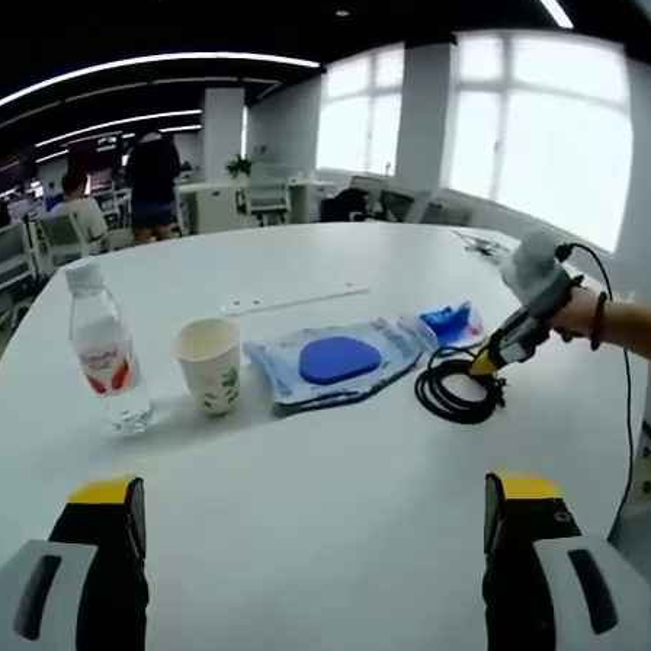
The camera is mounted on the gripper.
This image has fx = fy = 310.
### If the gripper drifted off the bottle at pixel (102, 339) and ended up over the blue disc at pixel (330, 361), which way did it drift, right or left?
Right.

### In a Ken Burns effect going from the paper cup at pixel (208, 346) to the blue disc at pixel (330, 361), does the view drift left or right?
Right.

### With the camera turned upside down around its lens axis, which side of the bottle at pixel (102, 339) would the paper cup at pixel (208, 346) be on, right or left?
Left.

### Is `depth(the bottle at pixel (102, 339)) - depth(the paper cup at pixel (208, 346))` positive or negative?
Negative.

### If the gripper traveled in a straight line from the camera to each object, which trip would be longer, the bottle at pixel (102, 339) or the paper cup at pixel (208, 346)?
The paper cup.

